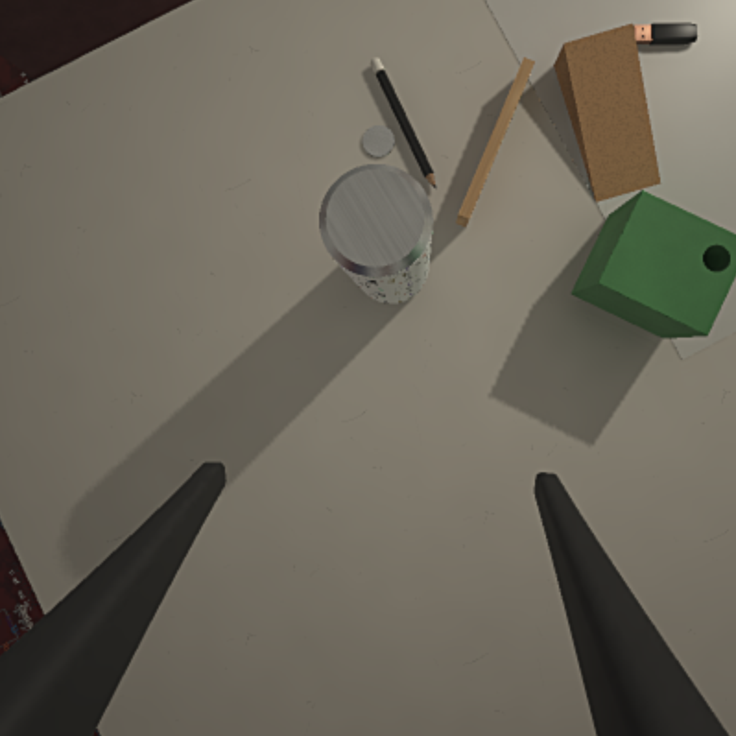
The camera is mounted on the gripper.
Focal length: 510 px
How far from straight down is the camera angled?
6 degrees.

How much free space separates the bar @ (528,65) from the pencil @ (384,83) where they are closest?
1 inch.

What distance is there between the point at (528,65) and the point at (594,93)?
2 inches.

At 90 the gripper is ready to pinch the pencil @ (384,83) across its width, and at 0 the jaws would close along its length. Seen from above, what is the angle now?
63 degrees.

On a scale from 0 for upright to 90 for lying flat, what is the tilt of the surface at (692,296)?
90 degrees.

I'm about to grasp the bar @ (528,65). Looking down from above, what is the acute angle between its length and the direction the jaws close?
69 degrees.

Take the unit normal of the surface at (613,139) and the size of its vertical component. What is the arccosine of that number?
14 degrees.

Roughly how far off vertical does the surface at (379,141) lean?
90 degrees.

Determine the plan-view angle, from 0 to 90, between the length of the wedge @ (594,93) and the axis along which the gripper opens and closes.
72 degrees.

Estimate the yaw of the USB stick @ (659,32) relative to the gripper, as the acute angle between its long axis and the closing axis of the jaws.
2 degrees.

